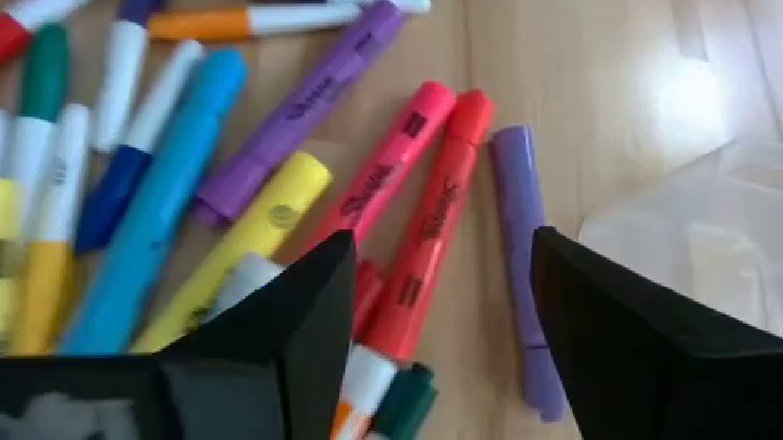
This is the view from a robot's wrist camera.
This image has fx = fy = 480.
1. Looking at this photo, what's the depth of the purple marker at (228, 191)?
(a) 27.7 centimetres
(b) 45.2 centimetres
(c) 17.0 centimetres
c
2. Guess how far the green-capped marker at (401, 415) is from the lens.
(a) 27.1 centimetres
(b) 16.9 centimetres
b
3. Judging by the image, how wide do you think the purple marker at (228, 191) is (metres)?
0.015 metres.
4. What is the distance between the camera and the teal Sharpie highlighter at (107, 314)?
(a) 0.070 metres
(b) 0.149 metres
b
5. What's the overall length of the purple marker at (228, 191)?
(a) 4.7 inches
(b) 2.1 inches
a
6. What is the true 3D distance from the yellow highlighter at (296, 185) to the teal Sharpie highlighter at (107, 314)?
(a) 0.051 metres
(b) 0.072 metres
b
